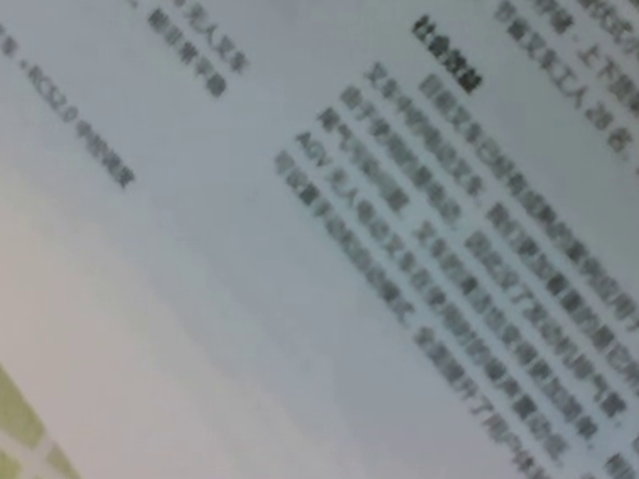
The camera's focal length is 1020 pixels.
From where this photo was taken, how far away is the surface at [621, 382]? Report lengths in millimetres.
Approximately 133 millimetres
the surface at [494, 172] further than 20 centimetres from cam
No
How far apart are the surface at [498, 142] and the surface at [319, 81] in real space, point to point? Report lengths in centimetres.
Approximately 2.8 centimetres
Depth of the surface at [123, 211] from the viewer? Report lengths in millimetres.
Approximately 159 millimetres
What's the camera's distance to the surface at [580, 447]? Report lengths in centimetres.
Approximately 13.5 centimetres
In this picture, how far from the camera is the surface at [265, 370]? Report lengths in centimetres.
Approximately 15.1 centimetres
